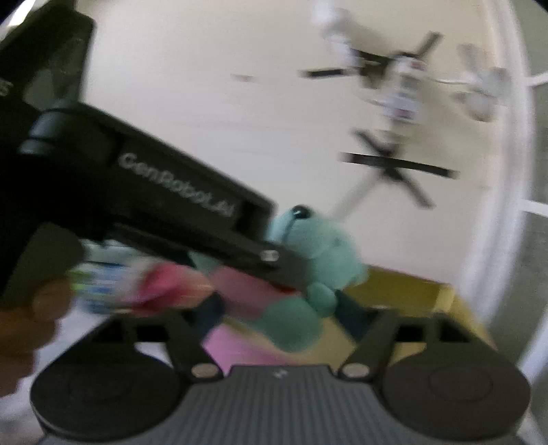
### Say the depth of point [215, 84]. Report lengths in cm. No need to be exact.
about 45 cm

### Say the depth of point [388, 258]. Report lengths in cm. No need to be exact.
about 51 cm

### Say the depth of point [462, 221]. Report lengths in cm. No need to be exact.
about 47 cm

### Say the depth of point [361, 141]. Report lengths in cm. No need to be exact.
about 45 cm

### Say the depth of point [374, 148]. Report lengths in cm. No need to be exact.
about 45 cm

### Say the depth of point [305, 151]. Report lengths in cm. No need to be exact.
about 47 cm

